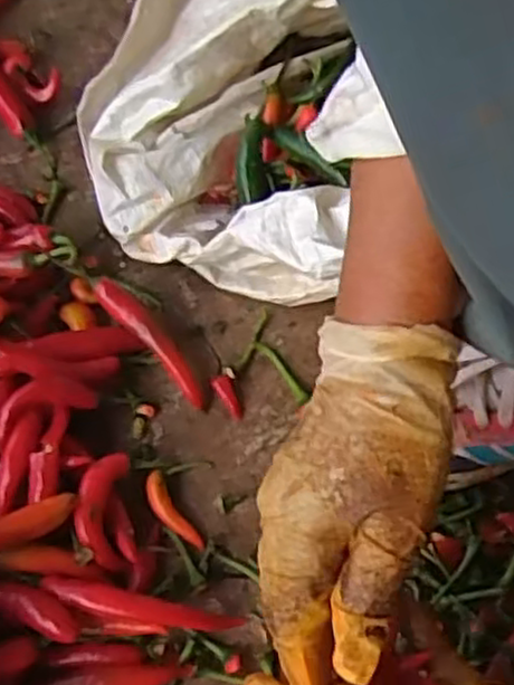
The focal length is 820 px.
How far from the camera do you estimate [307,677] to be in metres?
0.333

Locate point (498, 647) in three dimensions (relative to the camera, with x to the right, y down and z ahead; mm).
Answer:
(130, 164, 436)

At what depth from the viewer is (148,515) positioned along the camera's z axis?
48.7cm

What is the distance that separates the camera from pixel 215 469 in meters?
0.509

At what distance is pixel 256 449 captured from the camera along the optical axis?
20.16 inches

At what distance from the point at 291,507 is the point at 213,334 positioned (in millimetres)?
237

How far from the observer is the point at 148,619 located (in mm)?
446

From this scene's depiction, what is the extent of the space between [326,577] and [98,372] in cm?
24.0

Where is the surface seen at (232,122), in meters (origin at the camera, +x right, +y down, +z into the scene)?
(-0.017, -0.150, 0.565)

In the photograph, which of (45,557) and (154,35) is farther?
(154,35)

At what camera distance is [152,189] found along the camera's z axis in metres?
0.540

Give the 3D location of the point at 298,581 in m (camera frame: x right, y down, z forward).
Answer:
(0.017, 0.095, 0.320)

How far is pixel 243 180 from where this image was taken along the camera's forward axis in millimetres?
538

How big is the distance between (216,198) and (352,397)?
26.9cm

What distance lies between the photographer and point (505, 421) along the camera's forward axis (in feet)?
1.434

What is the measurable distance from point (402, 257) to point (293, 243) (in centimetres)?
15.8

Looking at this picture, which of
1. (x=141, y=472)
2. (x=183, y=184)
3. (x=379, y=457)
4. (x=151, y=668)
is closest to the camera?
(x=379, y=457)

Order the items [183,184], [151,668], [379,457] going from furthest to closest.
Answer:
[183,184], [151,668], [379,457]

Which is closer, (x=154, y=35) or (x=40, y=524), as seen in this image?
(x=40, y=524)

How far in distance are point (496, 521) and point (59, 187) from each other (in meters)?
0.369

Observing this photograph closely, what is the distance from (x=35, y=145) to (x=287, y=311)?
0.223 m

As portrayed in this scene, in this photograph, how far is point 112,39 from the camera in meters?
0.627

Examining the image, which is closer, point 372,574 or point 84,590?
point 372,574
